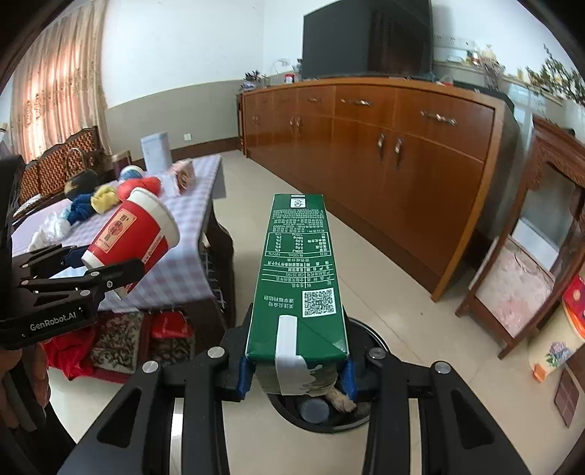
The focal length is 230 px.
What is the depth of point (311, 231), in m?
0.13
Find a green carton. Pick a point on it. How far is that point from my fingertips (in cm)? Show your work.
Where the fingertips would meet: at (296, 314), depth ≈ 12.9 cm
Green carton: at (297, 338), depth ≈ 8.5 cm
Ahead = object depth − fingertip depth = 8.5 − 12.9 = -4.4 cm
Right of the fingertips ≈ 0.0 cm
Down from the fingertips ≈ -0.2 cm
Distance = √(ahead² + right² + down²) = √((-4.4)² + 0.0² + (-0.2)²) = 4.4 cm
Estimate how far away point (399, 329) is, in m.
0.67
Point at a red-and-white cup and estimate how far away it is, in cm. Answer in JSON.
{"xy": [143, 230], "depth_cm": 15.0}
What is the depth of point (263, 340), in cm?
8.4
